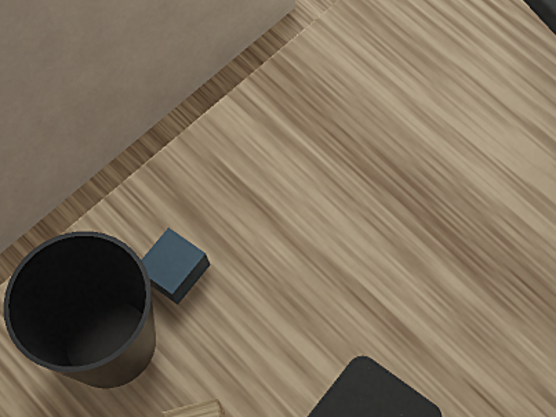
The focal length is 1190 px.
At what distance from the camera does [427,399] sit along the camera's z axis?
2.387ft

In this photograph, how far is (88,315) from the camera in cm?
77.5

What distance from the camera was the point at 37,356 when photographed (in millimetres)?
694

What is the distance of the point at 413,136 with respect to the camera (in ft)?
2.655

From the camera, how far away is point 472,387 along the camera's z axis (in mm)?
735

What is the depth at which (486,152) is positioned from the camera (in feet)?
2.622

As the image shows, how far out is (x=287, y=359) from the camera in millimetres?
754
